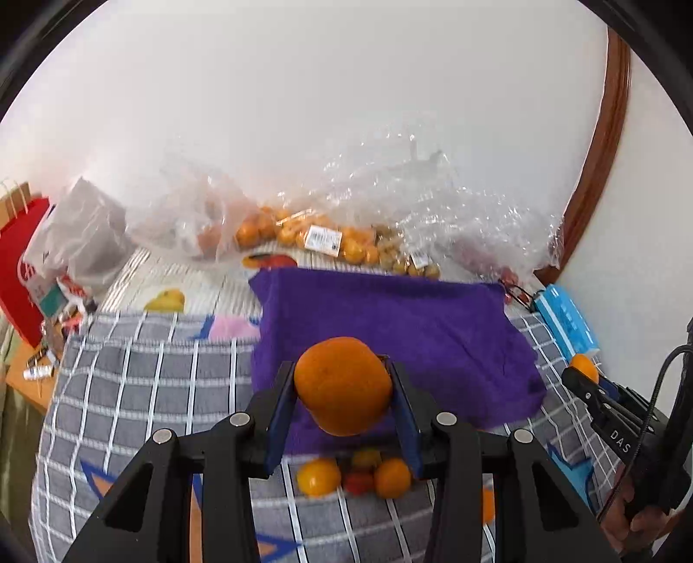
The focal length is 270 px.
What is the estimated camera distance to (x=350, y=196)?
1.300ft

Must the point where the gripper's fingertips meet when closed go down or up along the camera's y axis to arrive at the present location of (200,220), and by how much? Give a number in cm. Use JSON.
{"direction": "up", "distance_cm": 12.9}

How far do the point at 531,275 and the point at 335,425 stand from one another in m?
0.700

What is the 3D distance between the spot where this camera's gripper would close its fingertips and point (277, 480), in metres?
0.132

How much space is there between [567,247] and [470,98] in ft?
1.599

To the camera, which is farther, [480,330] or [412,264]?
[412,264]

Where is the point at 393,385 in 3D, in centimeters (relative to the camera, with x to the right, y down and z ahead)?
(2.1, 3.4, 10.2)

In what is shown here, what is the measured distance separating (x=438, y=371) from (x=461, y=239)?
0.221 metres

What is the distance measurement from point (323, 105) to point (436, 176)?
0.231m

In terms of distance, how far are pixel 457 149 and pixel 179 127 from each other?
1.653ft

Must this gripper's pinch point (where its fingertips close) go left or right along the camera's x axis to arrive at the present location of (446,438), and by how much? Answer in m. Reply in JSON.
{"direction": "right", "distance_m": 0.031}

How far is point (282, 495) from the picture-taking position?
0.168m

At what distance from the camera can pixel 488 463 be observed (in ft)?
0.201

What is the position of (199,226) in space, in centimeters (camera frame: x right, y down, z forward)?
(-16.9, -8.9, 27.4)

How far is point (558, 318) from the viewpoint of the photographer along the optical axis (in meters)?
0.372

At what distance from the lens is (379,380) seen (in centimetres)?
10.0

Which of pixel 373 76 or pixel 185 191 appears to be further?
pixel 373 76

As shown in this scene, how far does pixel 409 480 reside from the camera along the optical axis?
180mm

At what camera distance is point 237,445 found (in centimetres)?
6.4

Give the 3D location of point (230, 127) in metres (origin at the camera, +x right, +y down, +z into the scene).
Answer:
(-0.184, -0.287, 0.344)

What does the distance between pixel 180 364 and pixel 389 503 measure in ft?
0.783

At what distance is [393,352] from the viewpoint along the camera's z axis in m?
0.300

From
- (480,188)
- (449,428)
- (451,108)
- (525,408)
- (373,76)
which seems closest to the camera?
(449,428)

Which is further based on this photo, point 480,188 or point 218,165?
point 480,188

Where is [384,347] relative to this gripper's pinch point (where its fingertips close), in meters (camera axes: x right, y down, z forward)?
(0.049, 0.019, 0.172)

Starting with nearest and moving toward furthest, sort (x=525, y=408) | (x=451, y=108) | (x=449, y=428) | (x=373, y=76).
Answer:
(x=449, y=428) → (x=525, y=408) → (x=373, y=76) → (x=451, y=108)

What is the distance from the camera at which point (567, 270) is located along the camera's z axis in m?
0.548
